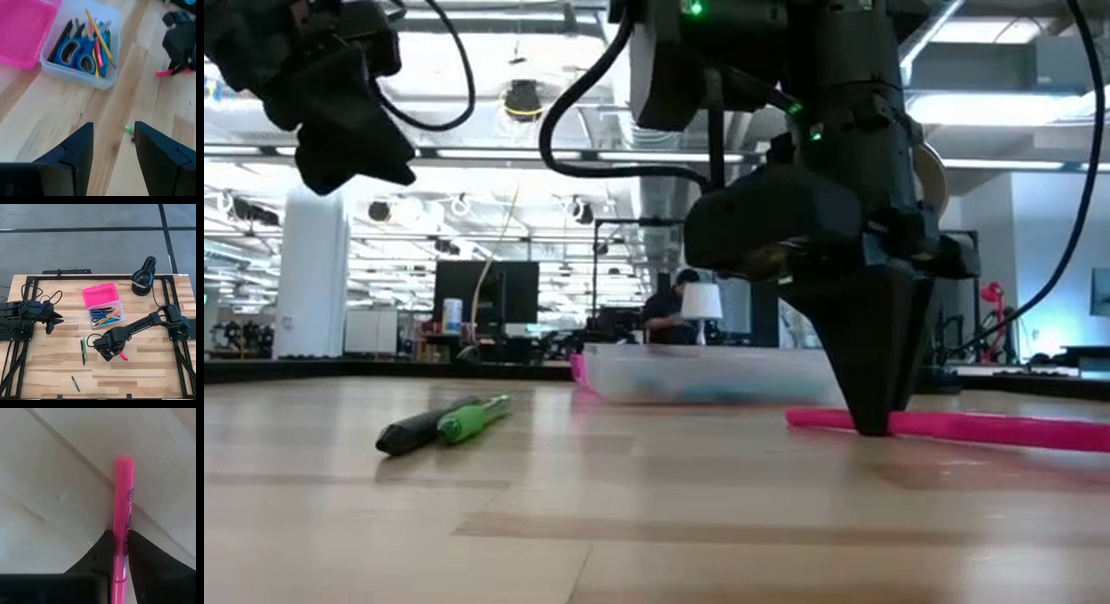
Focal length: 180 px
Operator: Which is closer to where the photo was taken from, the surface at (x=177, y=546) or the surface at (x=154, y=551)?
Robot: The surface at (x=154, y=551).
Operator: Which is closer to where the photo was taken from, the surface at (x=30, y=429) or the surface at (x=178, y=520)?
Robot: The surface at (x=30, y=429).
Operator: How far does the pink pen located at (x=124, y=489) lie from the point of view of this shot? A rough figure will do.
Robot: Approx. 8 cm.
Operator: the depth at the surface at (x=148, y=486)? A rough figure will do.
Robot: Approx. 9 cm.
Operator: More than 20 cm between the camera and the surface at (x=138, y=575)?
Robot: No.
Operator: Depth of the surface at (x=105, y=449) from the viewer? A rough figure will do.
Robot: Approx. 8 cm.
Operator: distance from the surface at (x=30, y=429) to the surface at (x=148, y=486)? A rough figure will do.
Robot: Approx. 6 cm.
